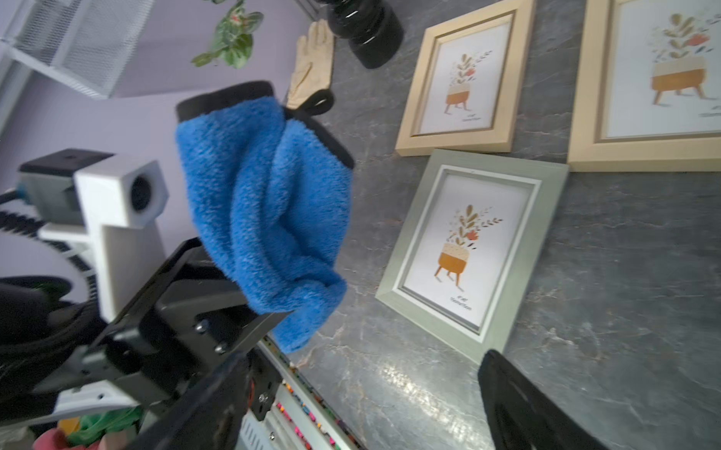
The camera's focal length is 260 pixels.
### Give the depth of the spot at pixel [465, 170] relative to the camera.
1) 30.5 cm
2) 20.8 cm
1

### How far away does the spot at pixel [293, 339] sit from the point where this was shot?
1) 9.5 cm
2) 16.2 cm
2

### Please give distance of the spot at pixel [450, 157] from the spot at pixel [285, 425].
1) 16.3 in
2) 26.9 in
1

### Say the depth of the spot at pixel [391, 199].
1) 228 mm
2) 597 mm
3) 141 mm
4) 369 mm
4

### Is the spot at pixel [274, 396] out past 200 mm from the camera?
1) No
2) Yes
2

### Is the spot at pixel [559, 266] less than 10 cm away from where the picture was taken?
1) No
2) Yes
1

